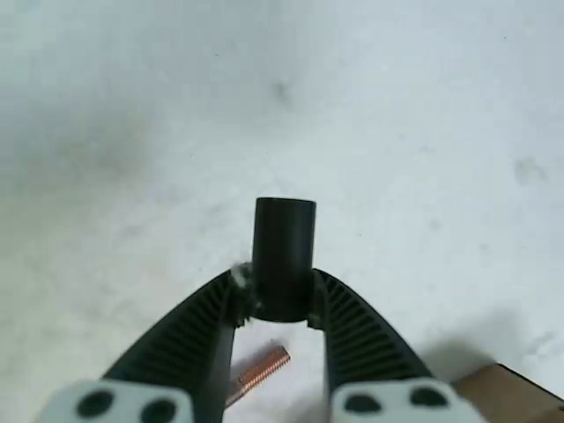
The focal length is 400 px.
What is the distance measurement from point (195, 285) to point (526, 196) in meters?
0.176

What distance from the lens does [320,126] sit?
0.610 feet

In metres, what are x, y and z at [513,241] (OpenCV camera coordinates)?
(0.119, 0.015, 0.213)

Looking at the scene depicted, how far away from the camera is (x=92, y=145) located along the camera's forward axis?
169 mm

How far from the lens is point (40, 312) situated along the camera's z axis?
0.173m

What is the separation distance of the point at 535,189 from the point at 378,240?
9.1 centimetres

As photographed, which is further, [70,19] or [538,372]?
[538,372]

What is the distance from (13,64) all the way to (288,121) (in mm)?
114

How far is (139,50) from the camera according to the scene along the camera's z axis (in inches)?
6.61

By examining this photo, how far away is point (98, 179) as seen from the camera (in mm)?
171

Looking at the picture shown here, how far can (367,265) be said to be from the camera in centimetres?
19.9

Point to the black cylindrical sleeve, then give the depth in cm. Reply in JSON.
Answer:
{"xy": [284, 248], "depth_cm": 11.8}

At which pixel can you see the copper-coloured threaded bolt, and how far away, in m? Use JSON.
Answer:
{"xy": [257, 374], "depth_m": 0.189}

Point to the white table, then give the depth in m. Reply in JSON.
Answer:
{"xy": [423, 132], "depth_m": 0.196}

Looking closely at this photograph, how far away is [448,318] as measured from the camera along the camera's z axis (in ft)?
0.694

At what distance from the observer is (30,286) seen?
0.171 m

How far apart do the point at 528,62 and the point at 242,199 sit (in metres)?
0.160

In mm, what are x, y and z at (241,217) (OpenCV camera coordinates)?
(-23, 2, 185)

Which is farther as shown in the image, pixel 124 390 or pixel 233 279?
pixel 233 279

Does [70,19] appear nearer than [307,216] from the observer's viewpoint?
No
